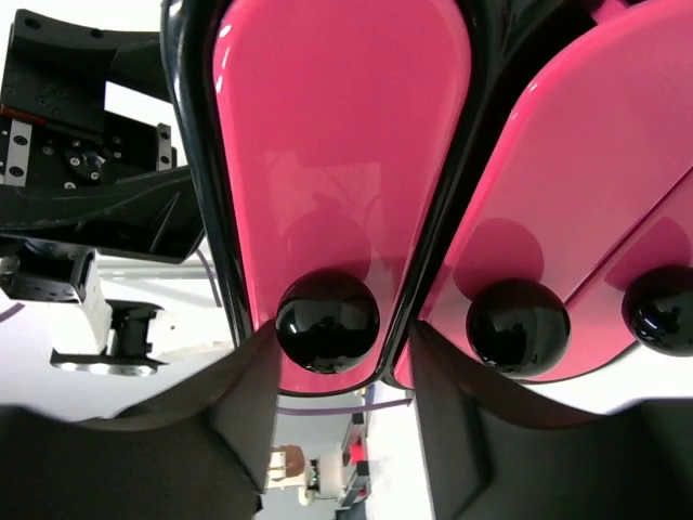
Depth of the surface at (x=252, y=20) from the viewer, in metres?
approx. 0.074 metres
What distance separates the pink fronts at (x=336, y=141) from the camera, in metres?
approx. 0.093 metres
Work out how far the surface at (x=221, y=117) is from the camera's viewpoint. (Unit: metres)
approx. 0.089 metres
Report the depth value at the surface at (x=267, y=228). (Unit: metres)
approx. 0.112 metres
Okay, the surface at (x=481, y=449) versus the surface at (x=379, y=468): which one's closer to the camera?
the surface at (x=481, y=449)
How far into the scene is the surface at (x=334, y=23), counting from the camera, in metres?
approx. 0.075 metres
